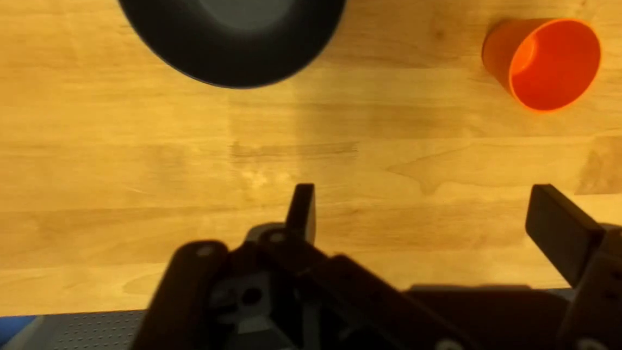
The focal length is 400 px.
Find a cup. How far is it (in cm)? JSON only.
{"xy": [542, 52], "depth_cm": 38.9}
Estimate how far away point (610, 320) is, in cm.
7.6
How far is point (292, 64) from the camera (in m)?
0.335
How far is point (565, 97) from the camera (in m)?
0.357
